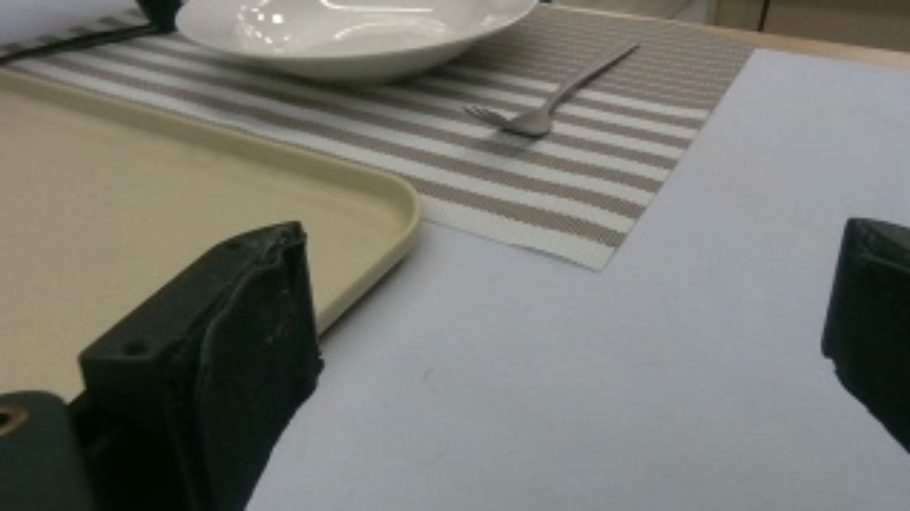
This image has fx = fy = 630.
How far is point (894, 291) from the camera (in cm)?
8.4
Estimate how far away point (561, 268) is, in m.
0.229
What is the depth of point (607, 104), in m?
0.341
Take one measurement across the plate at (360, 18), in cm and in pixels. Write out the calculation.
True span ~ 19.2 cm
Opposite edges: (179, 31), (529, 9)
Apparent span = sqrt((529 - 179)**2 + (31 - 9)**2) = 351 px
